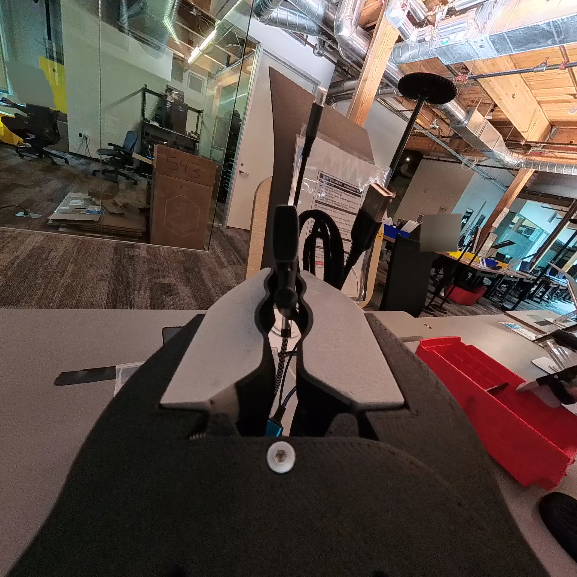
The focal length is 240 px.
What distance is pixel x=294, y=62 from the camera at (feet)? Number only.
11.0
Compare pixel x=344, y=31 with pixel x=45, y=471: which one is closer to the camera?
pixel x=45, y=471
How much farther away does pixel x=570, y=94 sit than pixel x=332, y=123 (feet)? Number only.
10.6
